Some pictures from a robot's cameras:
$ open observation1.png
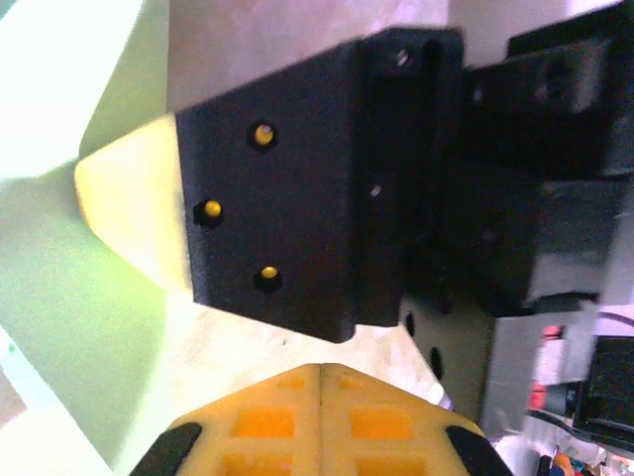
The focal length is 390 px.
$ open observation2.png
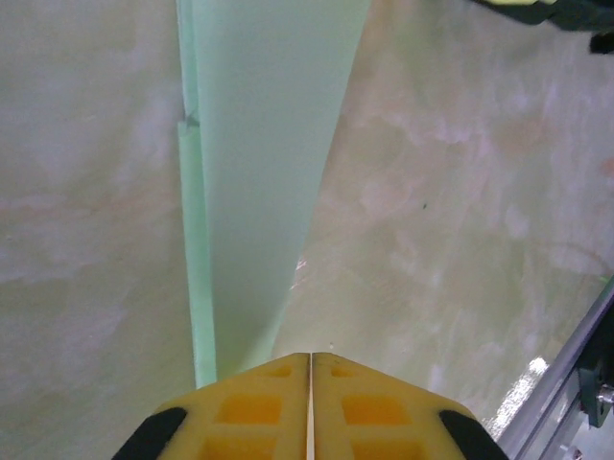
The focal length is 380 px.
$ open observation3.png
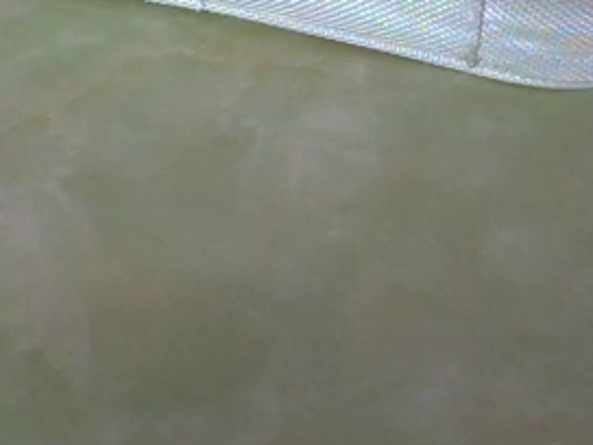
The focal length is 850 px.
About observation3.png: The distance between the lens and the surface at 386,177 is 19.9 cm.
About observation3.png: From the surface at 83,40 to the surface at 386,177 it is 9.6 cm.
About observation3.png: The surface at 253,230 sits 19.3 cm from the camera.
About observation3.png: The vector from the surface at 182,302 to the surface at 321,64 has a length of 7.7 cm.
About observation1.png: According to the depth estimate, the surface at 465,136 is 8.0 cm from the camera.
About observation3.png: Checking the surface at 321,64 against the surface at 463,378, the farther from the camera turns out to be the surface at 321,64.
